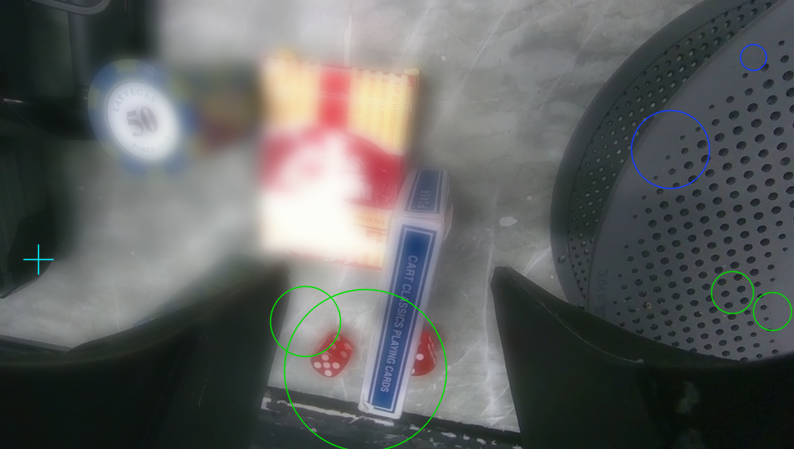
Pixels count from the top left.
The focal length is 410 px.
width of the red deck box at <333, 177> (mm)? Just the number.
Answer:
65
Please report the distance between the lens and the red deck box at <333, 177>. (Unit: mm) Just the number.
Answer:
182
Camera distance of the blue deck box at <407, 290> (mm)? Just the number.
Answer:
145
